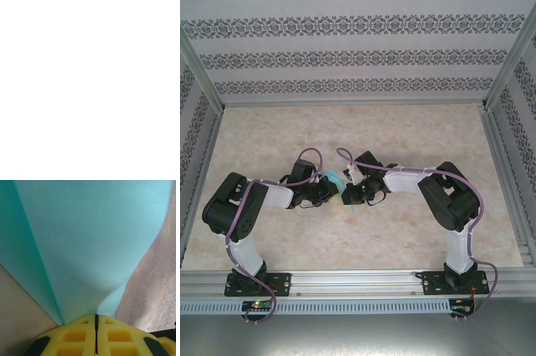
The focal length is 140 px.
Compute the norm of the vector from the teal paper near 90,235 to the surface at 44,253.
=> 2.8 cm
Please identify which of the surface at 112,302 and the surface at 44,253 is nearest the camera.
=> the surface at 44,253
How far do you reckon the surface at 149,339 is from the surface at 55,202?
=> 7.0 cm
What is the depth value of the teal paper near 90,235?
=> 7.8 cm
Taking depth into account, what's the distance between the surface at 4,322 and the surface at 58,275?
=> 2.8 cm
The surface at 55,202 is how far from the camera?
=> 5.9 cm
